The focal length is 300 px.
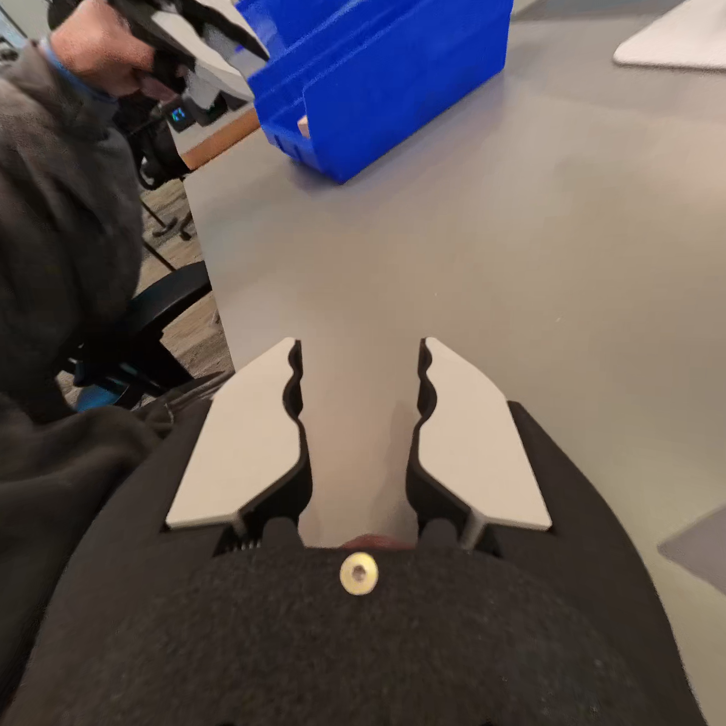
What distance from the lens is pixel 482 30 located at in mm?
348

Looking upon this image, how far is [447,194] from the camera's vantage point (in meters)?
0.299

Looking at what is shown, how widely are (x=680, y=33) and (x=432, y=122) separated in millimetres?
239

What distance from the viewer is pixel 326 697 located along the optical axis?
38 mm

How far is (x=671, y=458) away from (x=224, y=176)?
68.9 centimetres

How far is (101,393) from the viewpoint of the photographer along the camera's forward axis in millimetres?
977

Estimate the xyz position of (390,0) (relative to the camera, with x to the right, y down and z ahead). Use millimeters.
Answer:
(41, -531, 445)

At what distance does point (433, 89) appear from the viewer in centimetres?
36.4

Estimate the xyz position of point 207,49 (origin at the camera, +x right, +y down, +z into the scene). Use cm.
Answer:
(-15.2, -30.5, 29.6)

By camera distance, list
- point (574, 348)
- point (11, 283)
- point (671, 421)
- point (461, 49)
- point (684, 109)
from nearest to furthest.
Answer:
1. point (671, 421)
2. point (574, 348)
3. point (684, 109)
4. point (11, 283)
5. point (461, 49)

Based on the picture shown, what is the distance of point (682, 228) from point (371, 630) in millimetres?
282

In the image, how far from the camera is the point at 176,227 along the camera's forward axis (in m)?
2.546

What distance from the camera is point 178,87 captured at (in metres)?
0.319

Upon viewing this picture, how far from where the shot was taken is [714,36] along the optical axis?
27.7cm

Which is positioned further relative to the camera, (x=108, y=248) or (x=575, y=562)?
(x=108, y=248)

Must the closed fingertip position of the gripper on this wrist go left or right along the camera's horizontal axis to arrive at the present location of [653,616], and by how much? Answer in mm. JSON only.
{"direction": "right", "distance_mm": 47}

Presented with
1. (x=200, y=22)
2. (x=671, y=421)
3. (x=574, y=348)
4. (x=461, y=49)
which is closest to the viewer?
(x=671, y=421)

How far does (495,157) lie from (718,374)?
266mm

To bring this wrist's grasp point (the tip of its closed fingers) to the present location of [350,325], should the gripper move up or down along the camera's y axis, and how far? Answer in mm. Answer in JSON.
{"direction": "up", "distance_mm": 21}

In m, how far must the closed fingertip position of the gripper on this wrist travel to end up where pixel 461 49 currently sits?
0.423

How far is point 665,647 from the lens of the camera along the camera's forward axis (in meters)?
0.045

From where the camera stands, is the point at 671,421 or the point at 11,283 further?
the point at 11,283

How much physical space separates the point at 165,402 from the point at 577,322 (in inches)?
16.45

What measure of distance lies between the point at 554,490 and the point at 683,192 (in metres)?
0.269

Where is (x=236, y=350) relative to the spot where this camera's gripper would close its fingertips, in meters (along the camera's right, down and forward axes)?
(-0.118, -0.002, 0.143)

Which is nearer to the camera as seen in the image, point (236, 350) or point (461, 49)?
point (236, 350)

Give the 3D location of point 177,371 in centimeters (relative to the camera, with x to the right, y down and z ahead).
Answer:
(-30.7, 1.5, 50.3)
